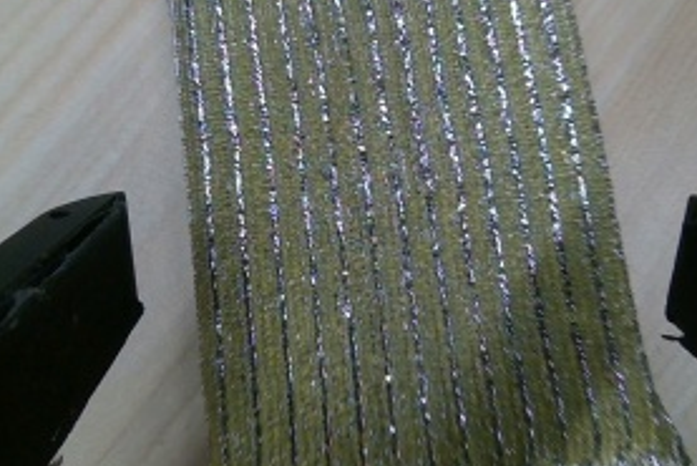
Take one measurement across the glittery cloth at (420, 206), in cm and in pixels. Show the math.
Real size ≈ 9.3 cm
Edges: (193, 230), (606, 188)
Size in the image = sqrt((606 - 193)^2 + (230 - 188)^2) = 415 px
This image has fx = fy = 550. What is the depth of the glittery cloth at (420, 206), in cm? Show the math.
Distance from the camera = focal length * real size / size in the image = 550 * 9.3 / 415 = 12.3 cm
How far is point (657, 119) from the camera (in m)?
0.13
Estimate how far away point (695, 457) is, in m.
0.12
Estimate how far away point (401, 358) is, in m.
0.12
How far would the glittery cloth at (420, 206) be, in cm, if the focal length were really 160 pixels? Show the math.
Distance from the camera = focal length * real size / size in the image = 160 * 9.3 / 415 = 3.6 cm
